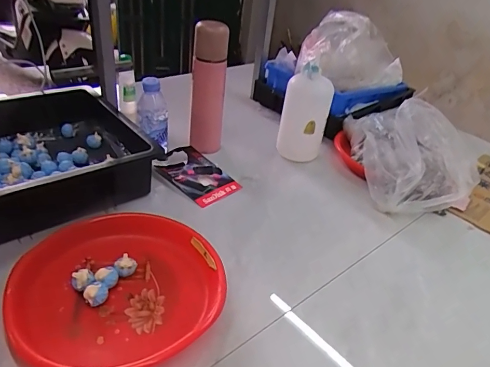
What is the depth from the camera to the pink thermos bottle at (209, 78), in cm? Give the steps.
Edge pixels: (212, 20), (204, 153)
Real size parallel to the image plane: about 26.4 cm
Size in pixels = sqrt((212 - 204)^2 + (153 - 20)^2) = 133 px
Focal length: about 400 px
Distance from the camera = focal length * real size / size in pixels = 400 * 26.4 / 133 = 79.4 cm
